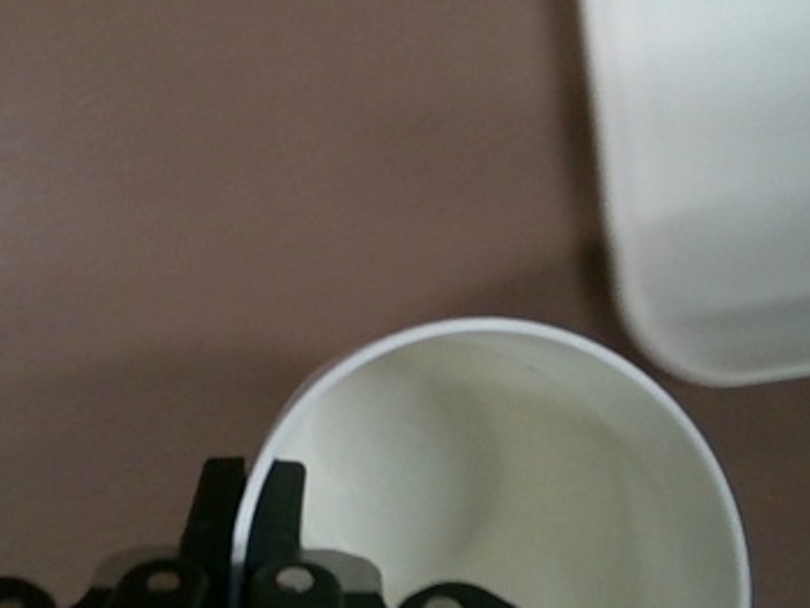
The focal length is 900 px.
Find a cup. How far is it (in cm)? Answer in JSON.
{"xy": [502, 456], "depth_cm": 20.1}
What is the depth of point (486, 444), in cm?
20.2
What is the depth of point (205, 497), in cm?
14.6
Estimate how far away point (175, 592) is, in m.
0.12
